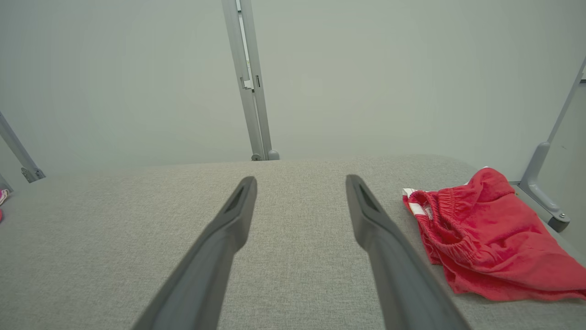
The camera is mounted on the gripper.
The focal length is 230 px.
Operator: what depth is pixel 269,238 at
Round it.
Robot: about 30 cm
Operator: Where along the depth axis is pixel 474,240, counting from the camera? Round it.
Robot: about 22 cm
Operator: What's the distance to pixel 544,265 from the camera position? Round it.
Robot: about 20 cm
